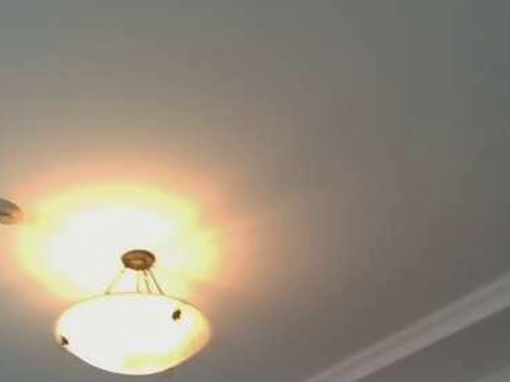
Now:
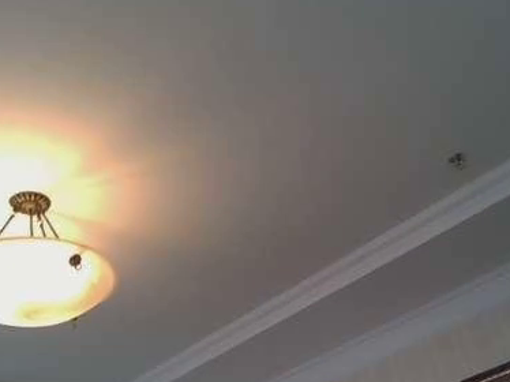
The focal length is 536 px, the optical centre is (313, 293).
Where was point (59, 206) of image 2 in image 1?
[164, 263]
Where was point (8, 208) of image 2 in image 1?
[120, 264]
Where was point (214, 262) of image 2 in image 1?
[300, 318]
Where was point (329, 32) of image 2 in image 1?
[423, 106]
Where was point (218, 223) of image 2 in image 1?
[306, 281]
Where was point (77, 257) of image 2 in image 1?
[178, 311]
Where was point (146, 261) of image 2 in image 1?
[236, 314]
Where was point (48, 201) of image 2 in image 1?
[153, 258]
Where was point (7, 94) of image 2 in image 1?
[129, 165]
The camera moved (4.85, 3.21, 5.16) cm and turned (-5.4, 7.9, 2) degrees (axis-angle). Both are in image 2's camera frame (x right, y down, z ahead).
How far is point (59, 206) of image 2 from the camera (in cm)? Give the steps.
Same point in image 1: (164, 263)
Lens distortion: small
Corrected for the turn = (164, 263) rotated by (5.4, -7.9, -2) degrees = (77, 216)
Disparity in x = 77 - 59 = 18 px
Pixels from centre = 77 - 313 = -236 px
Depth = (focal length * move right - pixels from centre * move ahead) / disparity = (536 * 4.85 - (-236) * 5.16) / 18 = (2599.6 - (-1217.76)) / 18 = 3817.36 / 18 = 212.1 cm
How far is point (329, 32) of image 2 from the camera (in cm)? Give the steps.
Same point in image 1: (423, 106)
Lens distortion: small
Corrected for the turn = (423, 106) rotated by (5.4, -7.9, -2) degrees = (343, 49)
Disparity in y = 49 - 32 = 17 px
Pixels from centre = 49 - 293 = -244 px
Depth = (focal length * move down - pixels from centre * move ahead) / disparity = (536 * 3.21 - (-244) * 5.16) / 17 = (1720.56 - (-1259.04)) / 17 = 2979.6 / 17 = 175.3 cm
